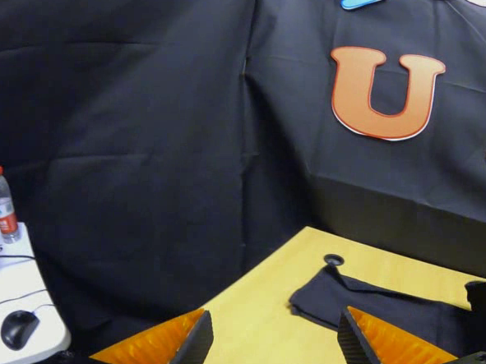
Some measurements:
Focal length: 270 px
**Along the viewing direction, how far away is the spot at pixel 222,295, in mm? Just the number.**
443

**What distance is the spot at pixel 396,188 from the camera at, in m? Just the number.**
0.606

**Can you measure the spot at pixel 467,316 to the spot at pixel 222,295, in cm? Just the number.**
51.6

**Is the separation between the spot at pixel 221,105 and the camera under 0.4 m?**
no

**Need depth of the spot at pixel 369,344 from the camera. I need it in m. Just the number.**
0.084

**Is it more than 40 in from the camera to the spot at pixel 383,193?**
no

